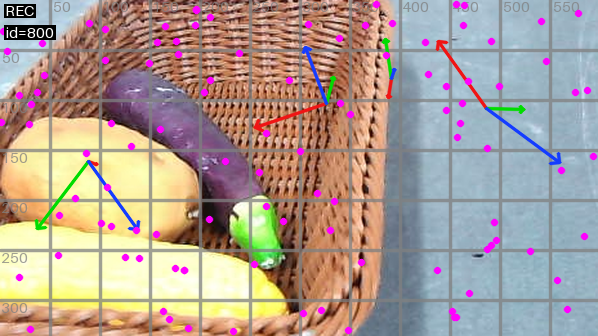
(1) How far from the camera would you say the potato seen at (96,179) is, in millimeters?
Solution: Its depth is about 238 mm.
